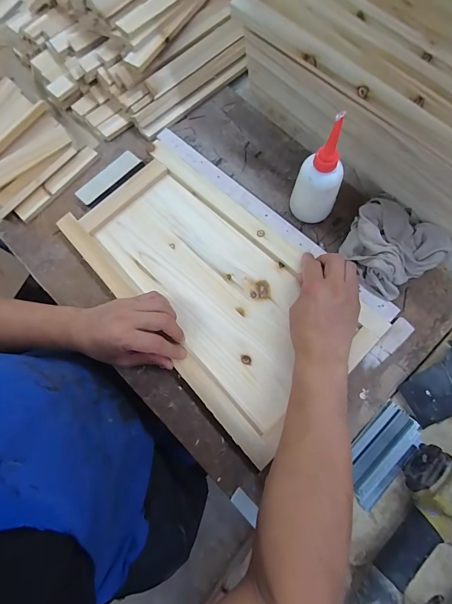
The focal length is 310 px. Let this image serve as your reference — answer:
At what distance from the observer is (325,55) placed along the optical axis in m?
0.369

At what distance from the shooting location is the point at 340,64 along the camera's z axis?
36.8cm

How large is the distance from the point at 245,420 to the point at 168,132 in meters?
0.460

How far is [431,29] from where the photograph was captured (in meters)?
0.294

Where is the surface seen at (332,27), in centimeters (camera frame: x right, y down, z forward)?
(12.3, -31.5, 36.2)

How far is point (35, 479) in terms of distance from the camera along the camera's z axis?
0.839 feet

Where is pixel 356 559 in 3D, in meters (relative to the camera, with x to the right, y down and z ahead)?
(0.162, 0.318, 0.372)

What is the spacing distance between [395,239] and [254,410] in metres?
0.306

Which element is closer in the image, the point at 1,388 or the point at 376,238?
the point at 1,388

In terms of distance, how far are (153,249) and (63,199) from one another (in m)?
0.174

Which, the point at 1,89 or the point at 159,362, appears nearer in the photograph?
the point at 159,362

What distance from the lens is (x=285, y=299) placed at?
0.438m

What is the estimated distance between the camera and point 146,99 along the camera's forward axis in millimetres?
510

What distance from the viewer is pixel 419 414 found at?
1.326 feet

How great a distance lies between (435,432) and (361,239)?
275 mm

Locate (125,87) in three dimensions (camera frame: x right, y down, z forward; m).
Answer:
(-0.162, -0.343, 0.511)

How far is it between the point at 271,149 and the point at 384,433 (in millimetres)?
462

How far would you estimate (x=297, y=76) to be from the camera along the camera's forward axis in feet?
1.463

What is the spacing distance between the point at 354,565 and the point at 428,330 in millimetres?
315

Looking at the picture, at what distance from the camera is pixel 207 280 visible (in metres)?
0.455

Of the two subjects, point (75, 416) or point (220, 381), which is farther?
point (220, 381)

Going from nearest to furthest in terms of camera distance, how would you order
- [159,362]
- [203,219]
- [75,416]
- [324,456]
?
[324,456]
[75,416]
[159,362]
[203,219]

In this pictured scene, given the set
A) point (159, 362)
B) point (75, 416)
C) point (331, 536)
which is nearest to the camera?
point (331, 536)
